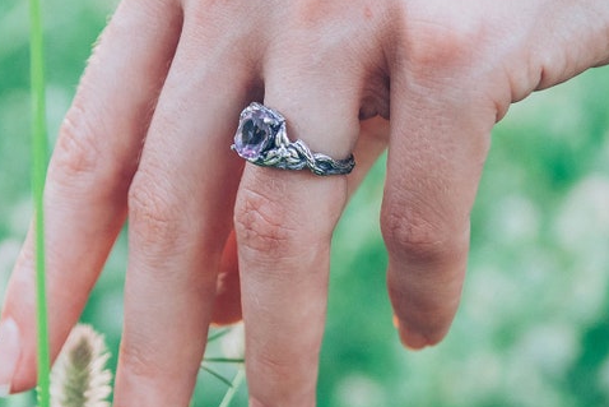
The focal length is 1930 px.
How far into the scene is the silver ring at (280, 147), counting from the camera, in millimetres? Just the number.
369
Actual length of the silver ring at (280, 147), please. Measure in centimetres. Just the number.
2.3
